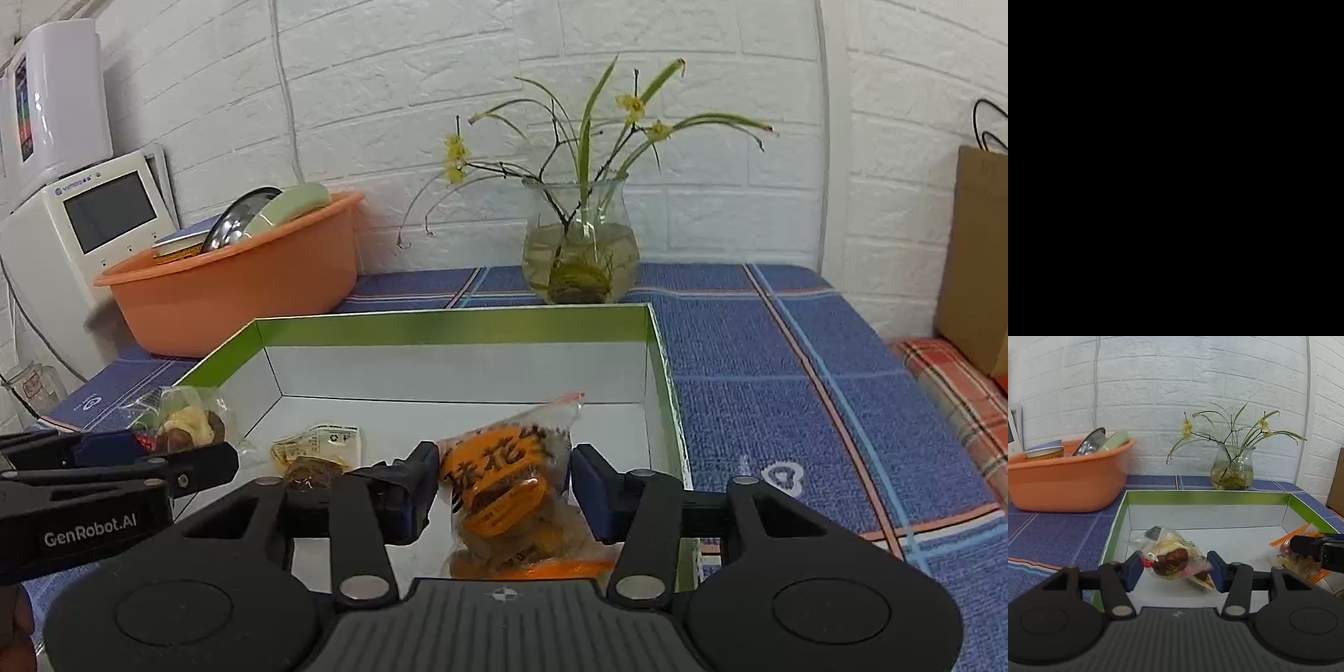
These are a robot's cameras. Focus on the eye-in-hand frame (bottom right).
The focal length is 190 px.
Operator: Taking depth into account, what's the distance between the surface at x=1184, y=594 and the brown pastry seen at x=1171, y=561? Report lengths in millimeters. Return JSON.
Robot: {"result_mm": 90}
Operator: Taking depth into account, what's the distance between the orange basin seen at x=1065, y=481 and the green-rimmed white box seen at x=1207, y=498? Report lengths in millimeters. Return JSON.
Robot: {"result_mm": 240}
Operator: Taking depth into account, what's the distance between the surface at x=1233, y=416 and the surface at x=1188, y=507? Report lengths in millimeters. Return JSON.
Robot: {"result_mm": 360}
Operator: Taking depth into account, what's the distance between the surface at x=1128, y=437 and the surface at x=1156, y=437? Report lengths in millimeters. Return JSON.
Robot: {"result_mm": 157}
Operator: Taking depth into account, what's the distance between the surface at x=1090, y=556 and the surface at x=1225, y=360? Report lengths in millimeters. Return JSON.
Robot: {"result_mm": 572}
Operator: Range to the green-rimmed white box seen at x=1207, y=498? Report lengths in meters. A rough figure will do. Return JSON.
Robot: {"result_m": 0.29}
